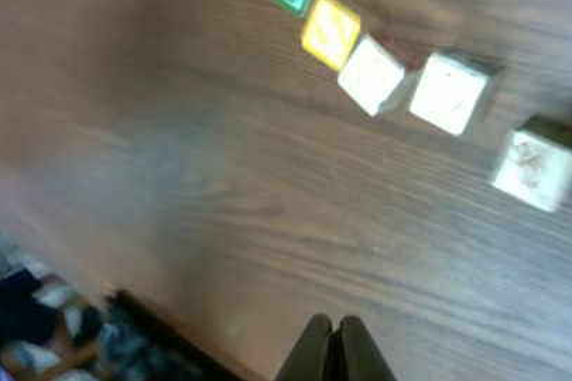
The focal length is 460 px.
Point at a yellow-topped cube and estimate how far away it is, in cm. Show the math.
Location: (332, 23)
Endpoints: (316, 57), (343, 4)
Size in the image = √((343 − 316)² + (57 − 4)²) = 59 px
Physical size ≈ 3.2 cm
Depth = focal length × physical size ÷ size in the image = 460 × 3.2 ÷ 59 = 24.9 cm
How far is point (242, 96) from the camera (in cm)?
34.7
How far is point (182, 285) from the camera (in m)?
0.477
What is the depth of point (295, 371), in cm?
6.8
